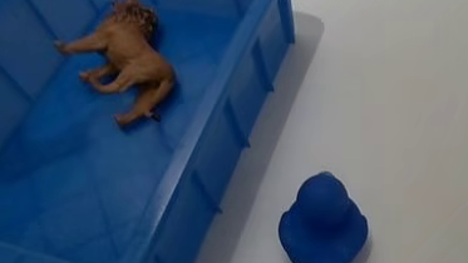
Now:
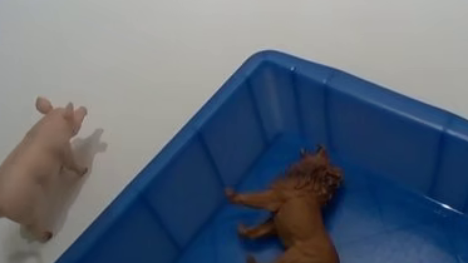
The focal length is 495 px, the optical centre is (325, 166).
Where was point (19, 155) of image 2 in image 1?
out of view
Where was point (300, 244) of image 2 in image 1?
[134, 61]
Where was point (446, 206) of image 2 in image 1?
hidden
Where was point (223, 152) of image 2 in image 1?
[49, 8]
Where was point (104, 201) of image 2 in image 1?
out of view
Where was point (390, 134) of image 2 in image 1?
out of view
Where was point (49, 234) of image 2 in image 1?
out of view
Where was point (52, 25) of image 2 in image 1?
out of view
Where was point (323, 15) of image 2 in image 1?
out of view
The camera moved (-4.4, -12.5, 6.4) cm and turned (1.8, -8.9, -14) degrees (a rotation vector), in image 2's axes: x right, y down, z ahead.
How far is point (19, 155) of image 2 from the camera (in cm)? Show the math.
Same point in image 1: out of view, so can't triangulate
Depth by eye ≈ 30.0 cm
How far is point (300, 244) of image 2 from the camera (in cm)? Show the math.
Same point in image 1: (134, 61)
Lens distortion: small
Without the rotation = (134, 61) rotated by (-1.8, 8.9, 14) degrees = (245, 49)
Disparity in y = 49 - 244 = -195 px
Pixels from centre = 49 - 166 = -117 px
Depth = (focal length × move down - pixels from centre × move ahead) / disparity = (495 × (-12.5) - (-117) × 6.4) / (-195) = (-6187.5 - (-748.8)) / (-195) = -5438.7 / (-195) = 27.9 cm
